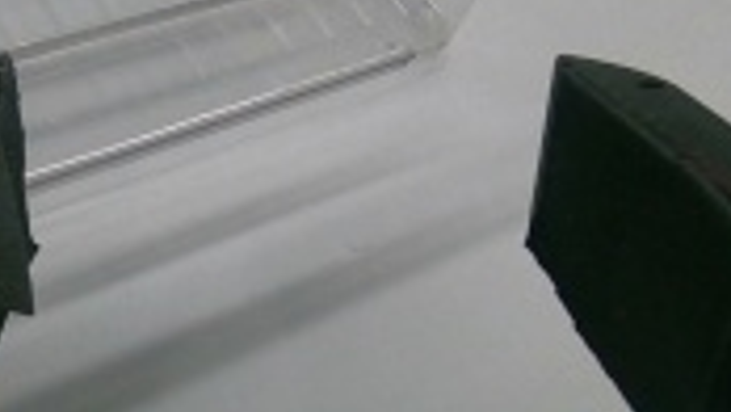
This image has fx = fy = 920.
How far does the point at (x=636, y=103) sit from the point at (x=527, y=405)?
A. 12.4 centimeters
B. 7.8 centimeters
B
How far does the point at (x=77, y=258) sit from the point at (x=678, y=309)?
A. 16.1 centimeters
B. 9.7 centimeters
B
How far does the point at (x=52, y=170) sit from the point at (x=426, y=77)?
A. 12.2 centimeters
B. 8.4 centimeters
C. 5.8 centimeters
B
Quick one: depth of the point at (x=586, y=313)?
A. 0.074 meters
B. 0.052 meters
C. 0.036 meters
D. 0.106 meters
D
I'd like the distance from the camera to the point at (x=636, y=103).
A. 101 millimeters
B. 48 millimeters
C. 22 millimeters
A
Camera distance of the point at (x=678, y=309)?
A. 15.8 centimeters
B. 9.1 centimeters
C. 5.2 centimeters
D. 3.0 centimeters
B
